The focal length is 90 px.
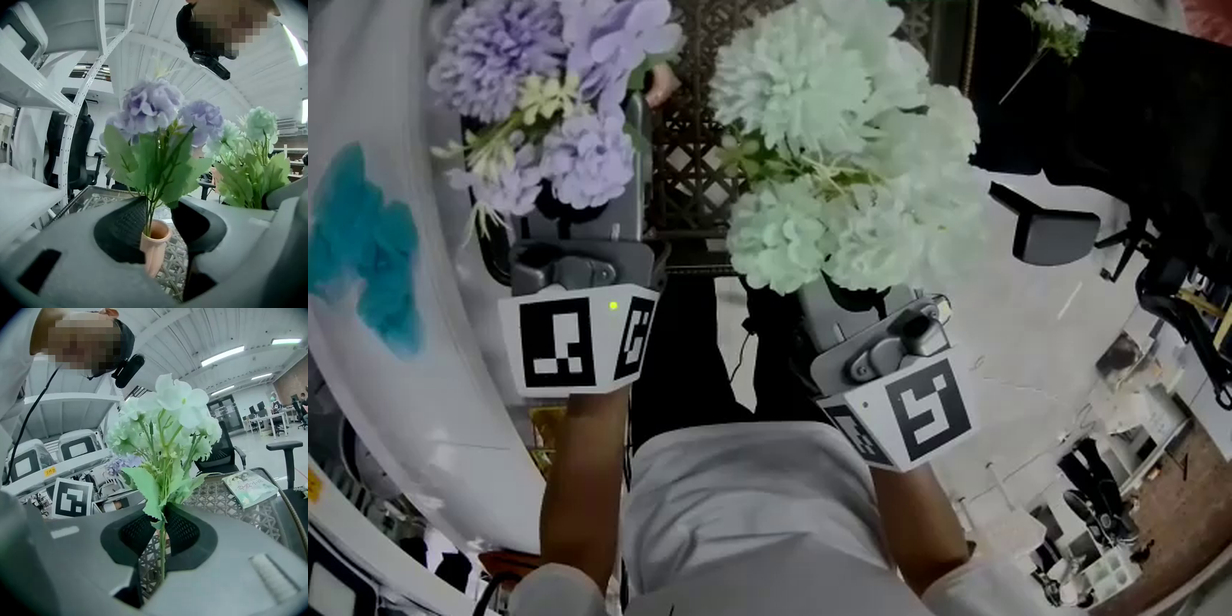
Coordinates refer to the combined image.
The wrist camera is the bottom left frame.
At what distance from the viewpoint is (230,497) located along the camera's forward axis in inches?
12.66

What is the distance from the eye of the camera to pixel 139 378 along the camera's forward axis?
1.756 meters

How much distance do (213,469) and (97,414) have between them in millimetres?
1320

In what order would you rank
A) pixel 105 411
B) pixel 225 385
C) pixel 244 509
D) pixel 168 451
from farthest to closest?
pixel 225 385 > pixel 105 411 > pixel 244 509 > pixel 168 451

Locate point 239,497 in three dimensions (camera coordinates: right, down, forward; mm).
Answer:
(364, 159, 283)

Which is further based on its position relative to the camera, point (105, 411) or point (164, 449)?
point (105, 411)

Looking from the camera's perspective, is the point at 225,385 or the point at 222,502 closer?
the point at 222,502

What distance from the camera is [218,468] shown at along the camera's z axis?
93.5 cm

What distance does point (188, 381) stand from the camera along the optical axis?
7.954ft

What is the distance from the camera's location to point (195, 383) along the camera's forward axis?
262.3 centimetres

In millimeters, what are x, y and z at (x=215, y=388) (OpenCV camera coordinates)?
(2546, -3189, 2780)

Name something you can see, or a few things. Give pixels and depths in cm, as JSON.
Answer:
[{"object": "green book", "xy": [247, 486], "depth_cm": 29.1}]

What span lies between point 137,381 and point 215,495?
2611 millimetres

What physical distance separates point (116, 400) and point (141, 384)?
1982 mm

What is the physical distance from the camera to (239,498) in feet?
0.914

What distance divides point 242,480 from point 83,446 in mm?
930

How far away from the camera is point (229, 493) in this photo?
1.136 feet

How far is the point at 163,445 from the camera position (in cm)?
10.9
